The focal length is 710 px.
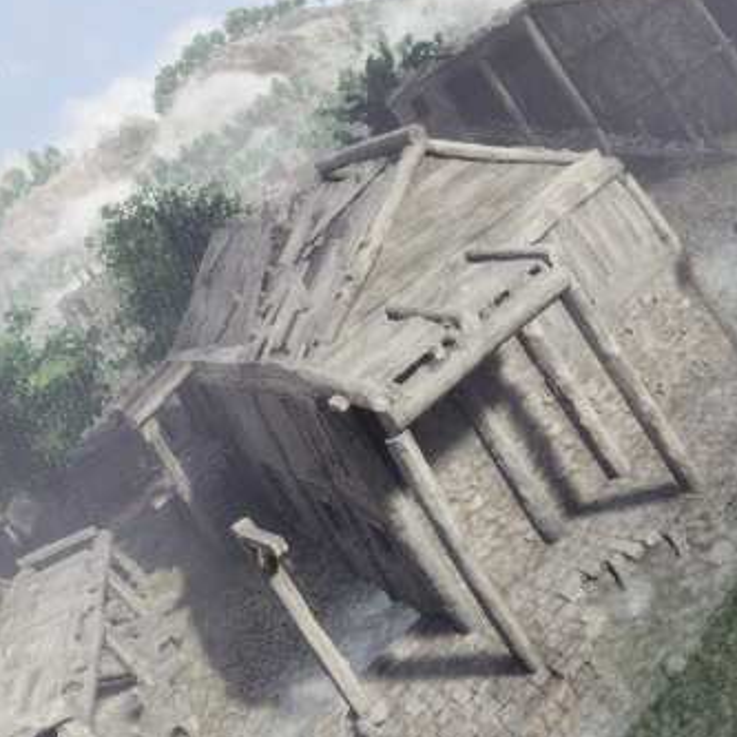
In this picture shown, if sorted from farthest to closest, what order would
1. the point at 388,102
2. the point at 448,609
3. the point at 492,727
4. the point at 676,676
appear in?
1. the point at 388,102
2. the point at 448,609
3. the point at 676,676
4. the point at 492,727

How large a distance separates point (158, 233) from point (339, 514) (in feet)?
68.3

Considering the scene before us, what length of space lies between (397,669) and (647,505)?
580cm

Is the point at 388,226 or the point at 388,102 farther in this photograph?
the point at 388,102

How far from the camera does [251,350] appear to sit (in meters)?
16.2

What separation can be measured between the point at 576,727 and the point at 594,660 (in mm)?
1009

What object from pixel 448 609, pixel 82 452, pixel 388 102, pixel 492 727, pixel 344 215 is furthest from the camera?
pixel 82 452

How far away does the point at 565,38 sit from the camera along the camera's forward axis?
29751mm

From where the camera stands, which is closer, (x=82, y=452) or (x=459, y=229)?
(x=459, y=229)

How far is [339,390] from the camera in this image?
12.3 meters

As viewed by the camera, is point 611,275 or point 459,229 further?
point 611,275

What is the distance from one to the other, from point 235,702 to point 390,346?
10625mm

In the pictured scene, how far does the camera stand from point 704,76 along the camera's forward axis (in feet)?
93.8

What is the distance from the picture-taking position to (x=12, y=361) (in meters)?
30.7

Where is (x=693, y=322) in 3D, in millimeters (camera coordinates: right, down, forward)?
(7616, -1233, 17721)

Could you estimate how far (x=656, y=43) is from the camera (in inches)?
1128

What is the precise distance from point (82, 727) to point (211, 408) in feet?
35.0

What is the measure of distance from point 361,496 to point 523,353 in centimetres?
461

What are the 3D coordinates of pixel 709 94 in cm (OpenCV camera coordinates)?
(1347, -1112, 2879)

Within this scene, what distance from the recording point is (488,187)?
50.7 feet

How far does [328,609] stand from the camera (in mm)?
19338

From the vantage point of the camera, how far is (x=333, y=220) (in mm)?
15473

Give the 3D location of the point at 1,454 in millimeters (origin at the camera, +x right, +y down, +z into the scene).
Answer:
(-16309, 3720, 30345)
